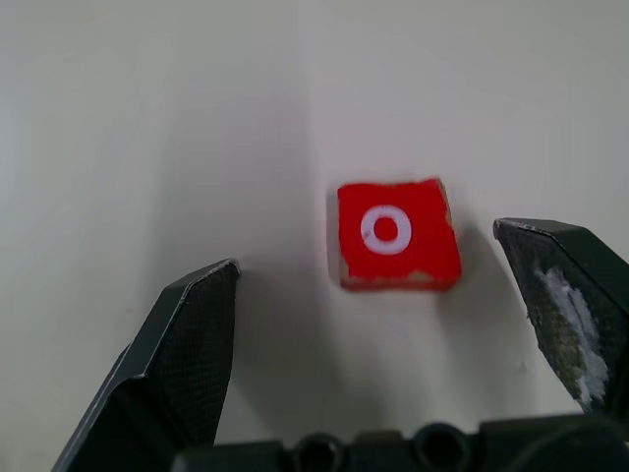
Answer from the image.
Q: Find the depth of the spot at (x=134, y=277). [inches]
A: Looks like 4.3 inches.
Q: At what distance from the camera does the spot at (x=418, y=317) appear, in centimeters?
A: Around 10.3 centimeters.
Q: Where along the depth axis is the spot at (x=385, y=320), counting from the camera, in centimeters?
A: It's about 10.3 centimeters away.
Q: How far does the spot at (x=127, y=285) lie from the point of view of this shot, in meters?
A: Around 0.107 meters.
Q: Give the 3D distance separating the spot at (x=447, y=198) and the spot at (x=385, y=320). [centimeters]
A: Around 3.8 centimeters.
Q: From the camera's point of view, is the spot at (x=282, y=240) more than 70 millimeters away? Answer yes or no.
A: yes
